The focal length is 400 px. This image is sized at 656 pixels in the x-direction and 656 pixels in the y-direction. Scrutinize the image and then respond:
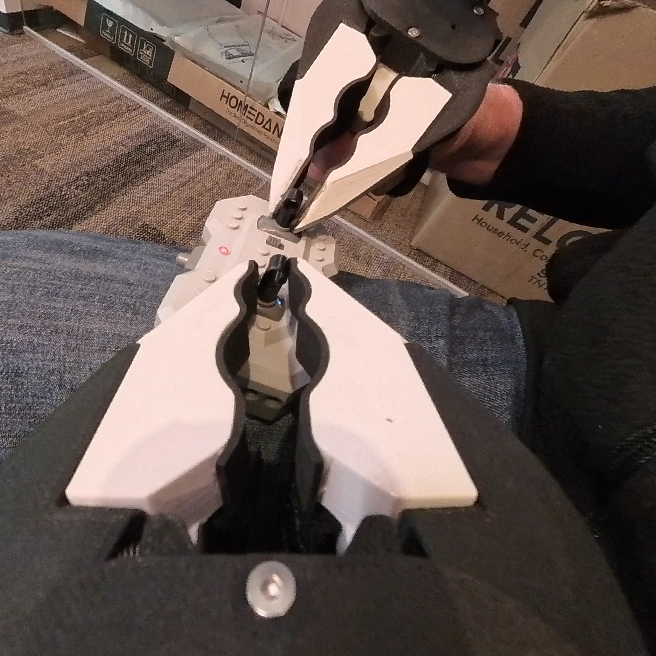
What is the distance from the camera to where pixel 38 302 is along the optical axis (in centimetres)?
15.7

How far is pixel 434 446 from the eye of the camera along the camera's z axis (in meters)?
0.075

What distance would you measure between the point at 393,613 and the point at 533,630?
1.5 centimetres

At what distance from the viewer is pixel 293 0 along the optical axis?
163.4cm

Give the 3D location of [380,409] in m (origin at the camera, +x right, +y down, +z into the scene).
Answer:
(0.009, 0.015, 0.081)

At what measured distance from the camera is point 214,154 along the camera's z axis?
4.393 ft

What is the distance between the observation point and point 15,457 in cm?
6.3

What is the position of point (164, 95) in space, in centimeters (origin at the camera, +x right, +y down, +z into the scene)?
(-62.9, -88.5, 142.0)

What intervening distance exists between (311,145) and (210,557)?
0.535 feet

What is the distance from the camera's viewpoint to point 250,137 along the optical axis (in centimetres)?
140.2

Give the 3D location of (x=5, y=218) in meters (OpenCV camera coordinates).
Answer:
(-0.798, -0.270, 0.883)

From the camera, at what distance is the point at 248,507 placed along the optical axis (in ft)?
0.443

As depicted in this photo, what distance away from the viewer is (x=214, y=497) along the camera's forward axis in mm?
71

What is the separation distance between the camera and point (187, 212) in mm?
1137
